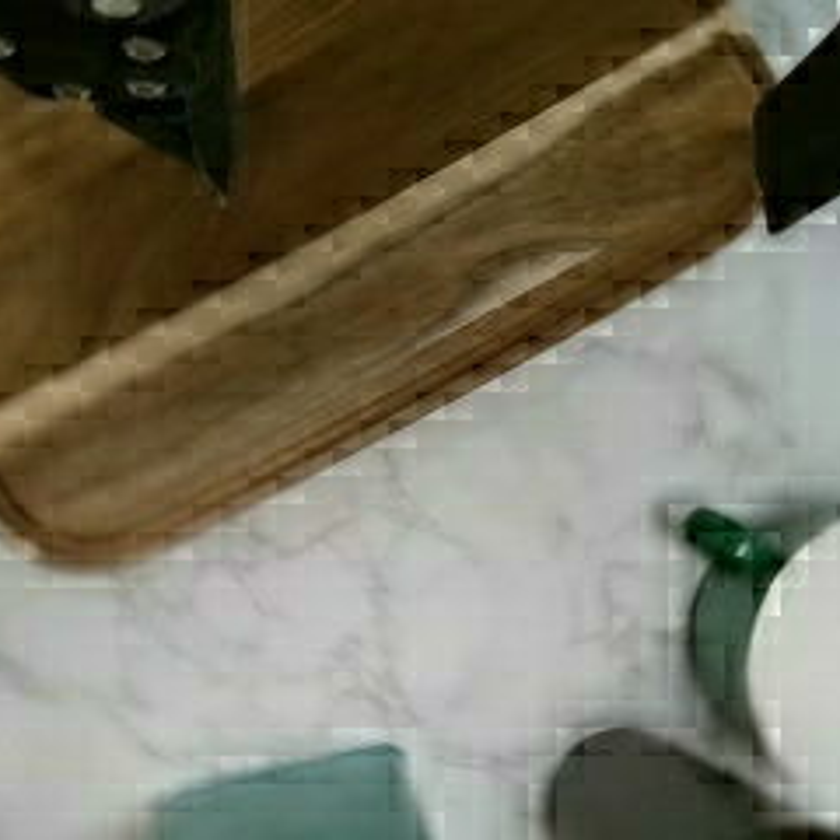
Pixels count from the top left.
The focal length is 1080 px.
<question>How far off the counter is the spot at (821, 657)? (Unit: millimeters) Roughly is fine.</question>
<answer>around 76 mm</answer>
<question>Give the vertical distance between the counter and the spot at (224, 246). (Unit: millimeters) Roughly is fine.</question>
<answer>around 16 mm</answer>
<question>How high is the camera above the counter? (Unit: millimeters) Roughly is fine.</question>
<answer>around 482 mm</answer>
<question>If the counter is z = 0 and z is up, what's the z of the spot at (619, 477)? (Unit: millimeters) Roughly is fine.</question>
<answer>around 0 mm</answer>
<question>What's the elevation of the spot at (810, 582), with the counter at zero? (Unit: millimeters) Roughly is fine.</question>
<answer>around 76 mm</answer>
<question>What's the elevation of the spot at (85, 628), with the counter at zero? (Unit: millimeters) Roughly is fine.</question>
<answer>around 0 mm</answer>
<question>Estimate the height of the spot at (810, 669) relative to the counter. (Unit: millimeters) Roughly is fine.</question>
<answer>around 76 mm</answer>
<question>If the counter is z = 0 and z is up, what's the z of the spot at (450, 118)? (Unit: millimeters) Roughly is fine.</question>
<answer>around 18 mm</answer>
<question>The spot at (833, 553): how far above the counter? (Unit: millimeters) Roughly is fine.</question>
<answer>around 76 mm</answer>
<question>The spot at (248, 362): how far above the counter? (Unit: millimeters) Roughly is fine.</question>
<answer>around 15 mm</answer>
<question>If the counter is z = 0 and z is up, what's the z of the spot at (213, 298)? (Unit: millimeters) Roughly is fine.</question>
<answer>around 15 mm</answer>
